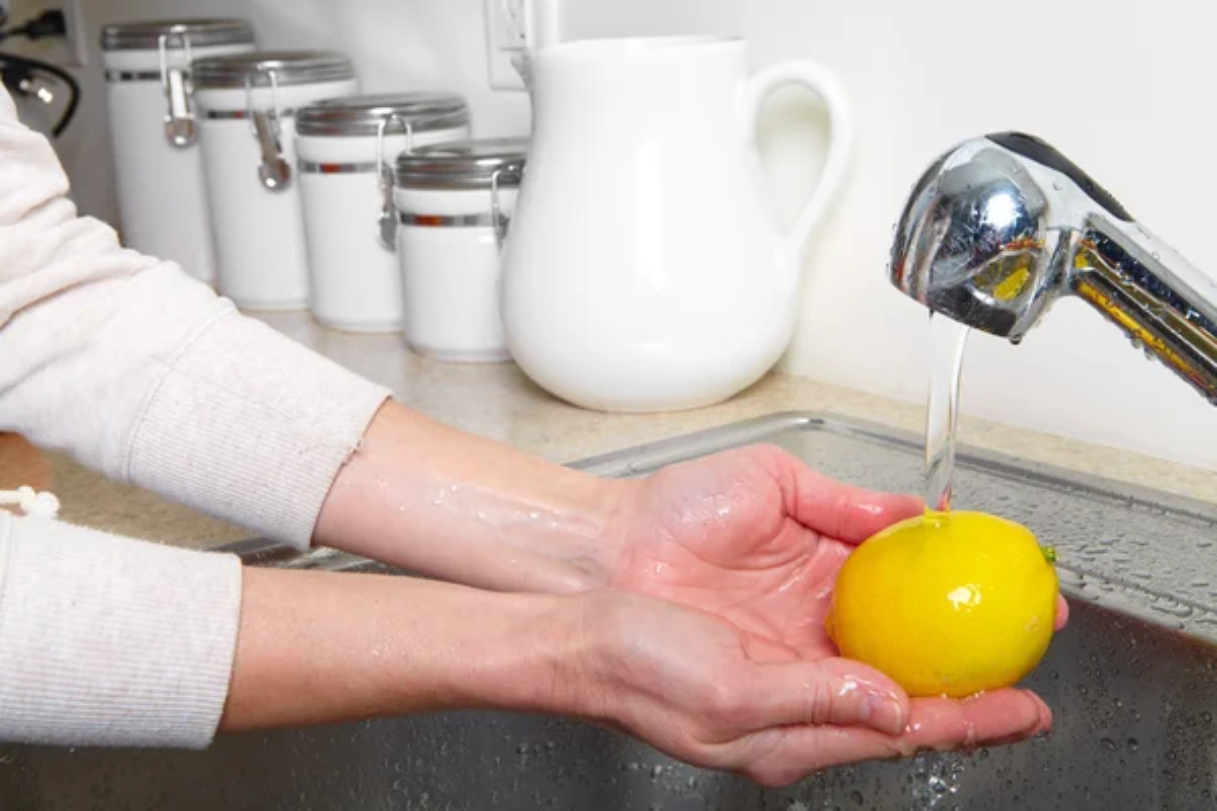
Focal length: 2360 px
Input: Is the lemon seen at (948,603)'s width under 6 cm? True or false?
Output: False.
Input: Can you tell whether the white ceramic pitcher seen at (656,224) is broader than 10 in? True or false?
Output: False.
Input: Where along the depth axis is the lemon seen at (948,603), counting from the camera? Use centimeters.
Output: The lemon seen at (948,603) sits about 99.5 cm away.
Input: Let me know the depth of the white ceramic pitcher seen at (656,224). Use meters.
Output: Roughly 1.268 m from the viewpoint.
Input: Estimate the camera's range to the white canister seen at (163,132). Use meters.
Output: The camera is 1.744 m from the white canister seen at (163,132).
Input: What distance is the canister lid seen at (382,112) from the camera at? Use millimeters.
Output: About 1517 mm.
